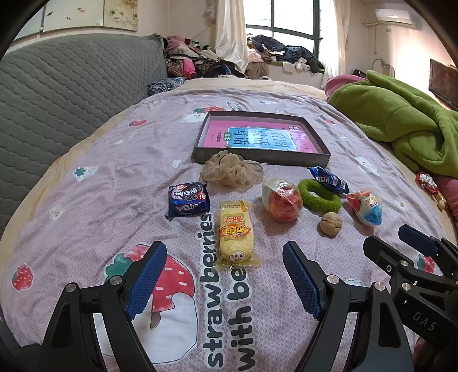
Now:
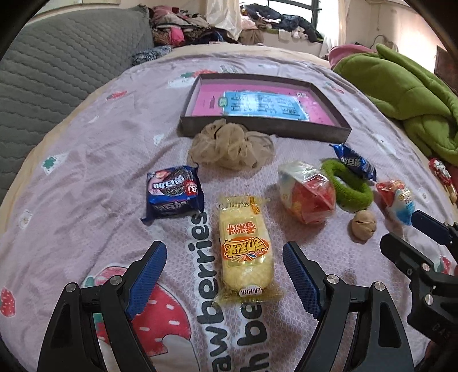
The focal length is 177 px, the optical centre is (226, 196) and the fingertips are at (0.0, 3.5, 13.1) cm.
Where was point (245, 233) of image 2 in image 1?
[236, 222]
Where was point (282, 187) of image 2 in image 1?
[263, 196]
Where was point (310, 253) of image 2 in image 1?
[283, 240]
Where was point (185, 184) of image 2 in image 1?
[197, 194]
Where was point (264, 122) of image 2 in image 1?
[258, 153]
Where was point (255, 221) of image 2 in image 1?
[243, 215]
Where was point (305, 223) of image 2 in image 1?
[279, 220]
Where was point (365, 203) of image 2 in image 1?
[332, 208]
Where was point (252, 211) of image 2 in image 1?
[242, 210]
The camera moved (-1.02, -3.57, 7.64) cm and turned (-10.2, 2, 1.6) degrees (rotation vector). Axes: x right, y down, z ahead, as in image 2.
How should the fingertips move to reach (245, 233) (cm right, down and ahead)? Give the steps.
Match in image 1: (236, 222)
Lens distortion: small
Corrected for the turn = (236, 222) rotated by (10.2, -2, -1.6) degrees = (230, 190)
Disparity in y = 190 - 233 = -43 px
Pixels from centre = 190 - 196 = -6 px
Depth = (focal length · move down - pixels from centre · move ahead) / disparity = (177 · (-3.57) - (-6) · 7.64) / (-43) = (-631.89 - (-45.84)) / (-43) = -586.05 / (-43) = 13.6 cm
Right of the camera = (x - centre x) · depth / focal length = (245 - 226) · 13.6 / 177 = 1.5 cm
Down from the camera = (y - centre y) · depth / focal length = (233 - 196) · 13.6 / 177 = 2.8 cm
From the fingertips = (right, down, depth) - fingertips = (1.5, 2.8, 13.6) - (0.0, 3.5, 13.1) = (1.5, -0.7, 0.5) cm
Between the fingers? maybe
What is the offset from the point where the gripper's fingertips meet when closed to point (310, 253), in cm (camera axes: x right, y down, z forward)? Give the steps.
Match in image 1: (283, 240)
Lens distortion: too large to triangulate
Depth ≈ 14.0 cm
Right of the camera ≈ 7.5 cm
Down from the camera ≈ 5.1 cm
From the fingertips = (right, down, depth) - fingertips = (7.5, 5.1, 14.0) - (0.0, 3.5, 13.1) = (7.5, 1.6, 0.9) cm
Between the fingers? no
